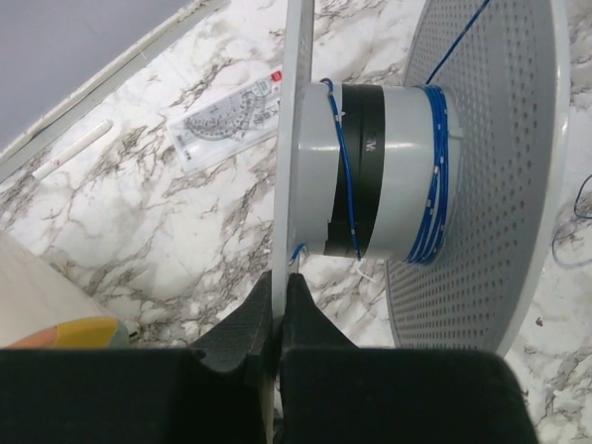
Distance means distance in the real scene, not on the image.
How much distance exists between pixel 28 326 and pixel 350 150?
0.286 meters

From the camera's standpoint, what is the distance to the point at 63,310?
33.2cm

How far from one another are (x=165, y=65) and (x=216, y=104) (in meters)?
0.098

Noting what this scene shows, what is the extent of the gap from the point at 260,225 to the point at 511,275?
388 millimetres

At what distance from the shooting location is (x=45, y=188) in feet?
1.717

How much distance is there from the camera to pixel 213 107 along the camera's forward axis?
509mm

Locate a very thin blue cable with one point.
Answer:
(349, 187)

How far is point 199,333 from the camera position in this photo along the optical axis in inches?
18.45

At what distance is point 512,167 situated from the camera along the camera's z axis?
0.363ft

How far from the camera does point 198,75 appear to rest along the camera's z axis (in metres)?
0.523

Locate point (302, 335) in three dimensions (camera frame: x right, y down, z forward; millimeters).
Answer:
(2, 25, 85)

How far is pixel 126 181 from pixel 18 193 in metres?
0.156

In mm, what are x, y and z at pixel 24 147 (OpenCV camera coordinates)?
(-377, -104, 542)

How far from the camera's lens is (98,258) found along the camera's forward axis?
499 mm

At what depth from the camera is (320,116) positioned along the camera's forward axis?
15.0 cm

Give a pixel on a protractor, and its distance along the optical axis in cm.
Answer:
[229,123], 50.4 cm

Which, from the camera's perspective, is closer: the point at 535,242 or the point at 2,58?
the point at 535,242

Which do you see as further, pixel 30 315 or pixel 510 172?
pixel 30 315
